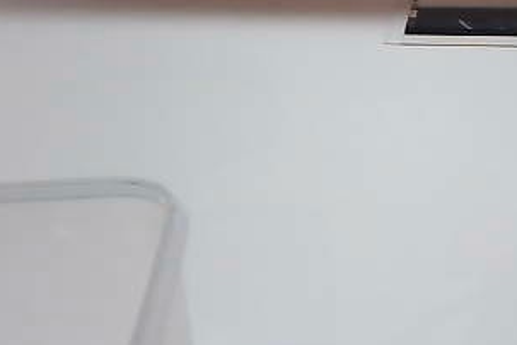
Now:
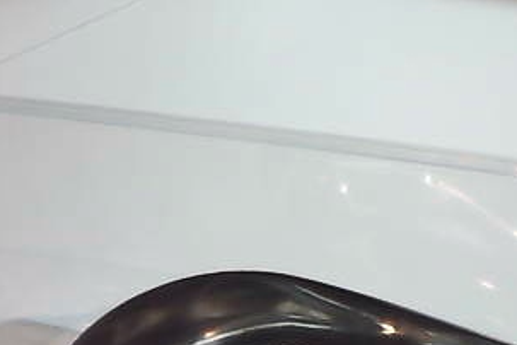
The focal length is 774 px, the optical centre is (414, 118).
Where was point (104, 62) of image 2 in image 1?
out of view
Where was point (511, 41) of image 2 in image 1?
[118, 59]
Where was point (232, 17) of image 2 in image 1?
out of view
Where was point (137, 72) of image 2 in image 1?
out of view
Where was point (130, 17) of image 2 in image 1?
out of view
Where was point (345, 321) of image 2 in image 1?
out of view
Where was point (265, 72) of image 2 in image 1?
out of view
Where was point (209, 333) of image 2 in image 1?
out of view
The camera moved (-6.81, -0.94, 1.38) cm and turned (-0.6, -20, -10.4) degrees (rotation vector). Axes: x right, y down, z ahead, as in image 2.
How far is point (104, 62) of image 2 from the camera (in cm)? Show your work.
Same point in image 1: out of view, so can't triangulate
Depth ≈ 55.8 cm
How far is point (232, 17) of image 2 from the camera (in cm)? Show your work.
Same point in image 1: out of view, so can't triangulate
Depth ≈ 62.1 cm
